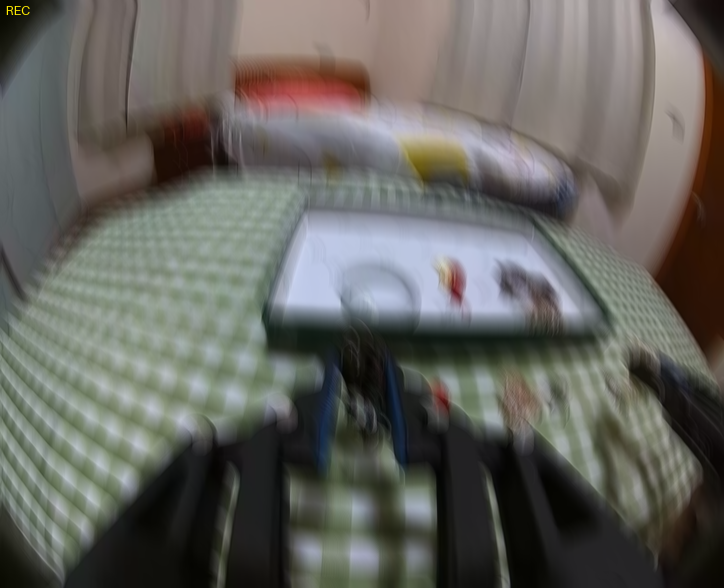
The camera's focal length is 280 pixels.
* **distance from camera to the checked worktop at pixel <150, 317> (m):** 0.19
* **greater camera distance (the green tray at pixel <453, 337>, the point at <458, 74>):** point at <458, 74>
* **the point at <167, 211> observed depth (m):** 0.34
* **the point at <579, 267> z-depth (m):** 0.34
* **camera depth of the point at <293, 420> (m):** 0.07
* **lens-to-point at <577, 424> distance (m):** 0.15
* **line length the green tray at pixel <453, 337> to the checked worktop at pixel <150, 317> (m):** 0.25
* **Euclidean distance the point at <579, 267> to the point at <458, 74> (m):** 1.88
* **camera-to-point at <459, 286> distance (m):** 0.25
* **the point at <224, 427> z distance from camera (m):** 0.14
